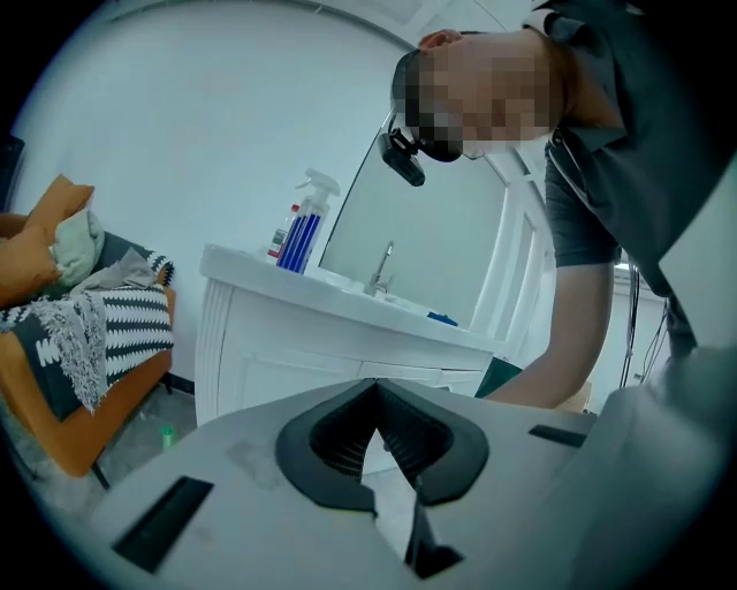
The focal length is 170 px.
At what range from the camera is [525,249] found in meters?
2.003

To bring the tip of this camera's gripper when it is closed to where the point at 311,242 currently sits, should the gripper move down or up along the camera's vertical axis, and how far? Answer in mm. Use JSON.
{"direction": "up", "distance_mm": 160}

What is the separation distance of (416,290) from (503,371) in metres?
0.819

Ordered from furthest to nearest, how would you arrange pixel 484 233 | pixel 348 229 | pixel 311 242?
pixel 484 233, pixel 348 229, pixel 311 242

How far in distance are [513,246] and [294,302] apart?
2092 millimetres

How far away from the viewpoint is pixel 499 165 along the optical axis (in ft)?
4.650

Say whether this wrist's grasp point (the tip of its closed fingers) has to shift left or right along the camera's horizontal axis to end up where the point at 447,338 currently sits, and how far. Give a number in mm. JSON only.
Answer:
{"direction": "right", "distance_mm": 199}

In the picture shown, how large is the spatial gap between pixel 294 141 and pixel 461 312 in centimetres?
176.3

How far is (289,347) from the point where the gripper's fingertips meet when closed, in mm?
261

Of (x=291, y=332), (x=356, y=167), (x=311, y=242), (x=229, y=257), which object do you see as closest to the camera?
(x=229, y=257)

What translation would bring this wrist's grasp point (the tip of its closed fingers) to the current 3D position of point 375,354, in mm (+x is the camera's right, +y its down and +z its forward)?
(3, 87, 283)

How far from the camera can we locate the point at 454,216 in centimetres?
128.1

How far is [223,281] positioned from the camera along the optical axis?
217 millimetres

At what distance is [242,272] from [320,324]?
16.4 centimetres

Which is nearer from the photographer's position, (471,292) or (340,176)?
(340,176)

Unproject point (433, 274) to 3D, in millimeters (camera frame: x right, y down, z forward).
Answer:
(477, -149, 1287)

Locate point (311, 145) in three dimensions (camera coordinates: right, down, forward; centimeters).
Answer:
(-28.1, -69.7, 64.3)

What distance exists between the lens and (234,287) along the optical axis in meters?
0.244

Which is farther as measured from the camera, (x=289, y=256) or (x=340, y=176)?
(x=340, y=176)

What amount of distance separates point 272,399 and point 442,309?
1369mm

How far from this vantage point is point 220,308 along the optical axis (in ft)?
0.787

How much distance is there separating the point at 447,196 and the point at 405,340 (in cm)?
131.0

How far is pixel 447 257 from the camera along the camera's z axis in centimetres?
131.7

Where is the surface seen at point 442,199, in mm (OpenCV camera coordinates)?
(556, -736, 1202)

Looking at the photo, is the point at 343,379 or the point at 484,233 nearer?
the point at 343,379

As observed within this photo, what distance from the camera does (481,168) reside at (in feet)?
4.486

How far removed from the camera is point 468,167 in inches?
50.26
